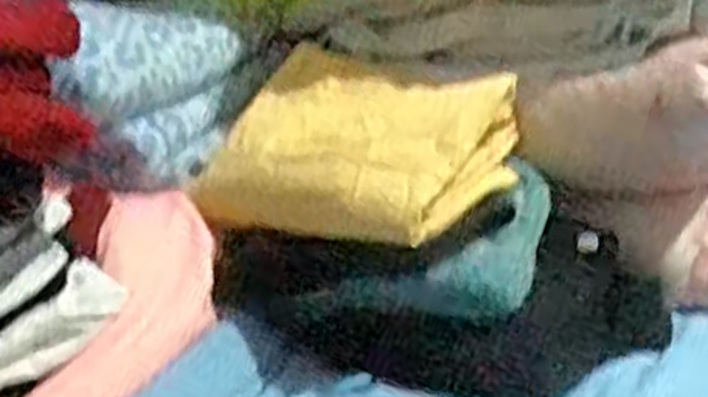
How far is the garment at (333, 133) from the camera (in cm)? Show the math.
Opposite edges: (224, 144), (518, 177)
Actual size ≈ 24.4 cm
Apparent size = √((518 - 224)² + (177 - 144)²) = 296 px
Focal length ≈ 1070 px
Distance from the camera = focal length · actual size / apparent size = 1070 · 24.4 / 296 = 88.2 cm
